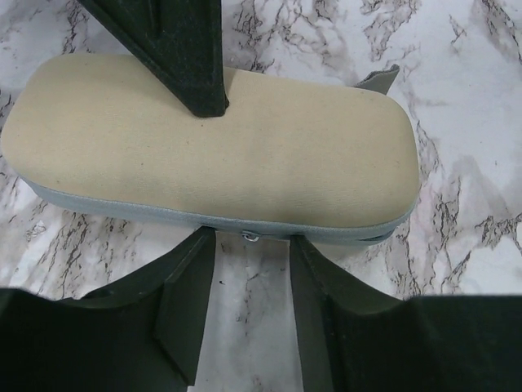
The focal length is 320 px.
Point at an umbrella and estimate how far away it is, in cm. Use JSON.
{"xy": [212, 155], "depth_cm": 12.4}
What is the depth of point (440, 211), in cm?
17.8
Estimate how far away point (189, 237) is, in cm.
13.0
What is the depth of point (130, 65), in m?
0.14
